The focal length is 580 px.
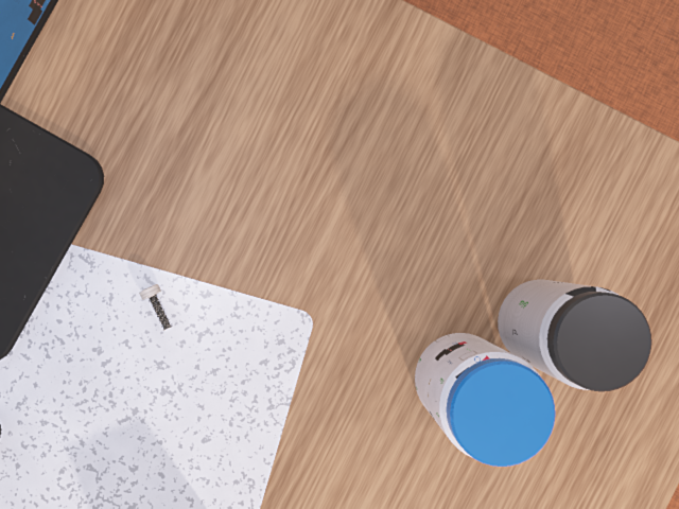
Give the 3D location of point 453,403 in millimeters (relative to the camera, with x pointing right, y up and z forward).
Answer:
(84, -110, 431)

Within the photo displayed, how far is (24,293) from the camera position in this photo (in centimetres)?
51.9

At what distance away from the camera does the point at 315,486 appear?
549 mm

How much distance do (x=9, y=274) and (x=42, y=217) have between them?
0.198 ft

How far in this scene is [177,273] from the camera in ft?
1.765

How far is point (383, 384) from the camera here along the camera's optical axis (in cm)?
55.2

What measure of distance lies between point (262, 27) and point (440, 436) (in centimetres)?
42.4

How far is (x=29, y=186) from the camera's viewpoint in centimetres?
51.8

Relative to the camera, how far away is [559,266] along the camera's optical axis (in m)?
0.562

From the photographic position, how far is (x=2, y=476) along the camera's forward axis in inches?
20.86

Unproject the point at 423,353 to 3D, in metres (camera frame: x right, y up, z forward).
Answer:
(0.079, -0.093, 0.544)

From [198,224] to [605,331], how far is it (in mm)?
356

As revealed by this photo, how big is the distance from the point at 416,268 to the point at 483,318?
8.0 cm

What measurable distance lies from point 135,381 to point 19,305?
0.126 m

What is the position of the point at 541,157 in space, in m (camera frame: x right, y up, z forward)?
(0.192, 0.092, 0.559)

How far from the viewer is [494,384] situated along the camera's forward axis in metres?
0.432

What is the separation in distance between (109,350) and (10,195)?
0.169 m

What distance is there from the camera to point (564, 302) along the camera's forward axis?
1.479ft
